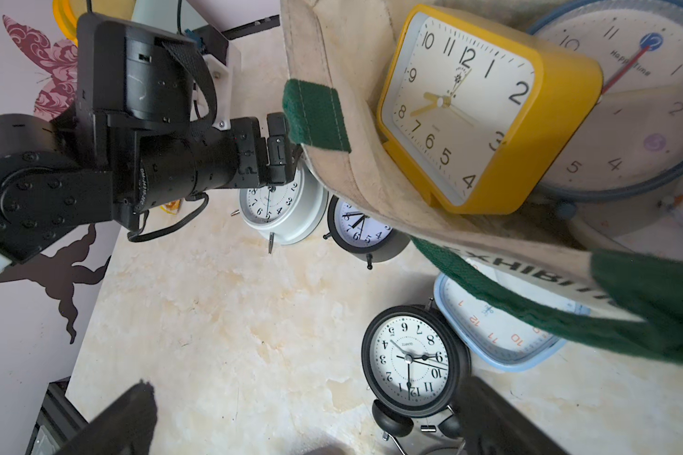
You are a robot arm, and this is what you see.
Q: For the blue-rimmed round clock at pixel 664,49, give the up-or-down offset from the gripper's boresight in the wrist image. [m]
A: 0.089 meters up.
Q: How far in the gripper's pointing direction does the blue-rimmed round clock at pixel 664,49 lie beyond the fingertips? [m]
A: Roughly 0.155 meters.
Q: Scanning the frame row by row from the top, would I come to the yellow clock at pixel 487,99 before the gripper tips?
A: Yes.
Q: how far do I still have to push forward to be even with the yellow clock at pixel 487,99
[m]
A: Roughly 0.143 meters.
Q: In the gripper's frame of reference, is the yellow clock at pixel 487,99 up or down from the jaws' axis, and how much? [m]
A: 0.064 meters up.
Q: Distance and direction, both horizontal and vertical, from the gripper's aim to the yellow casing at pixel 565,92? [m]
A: 0.135 meters to the right, 0.071 meters up.
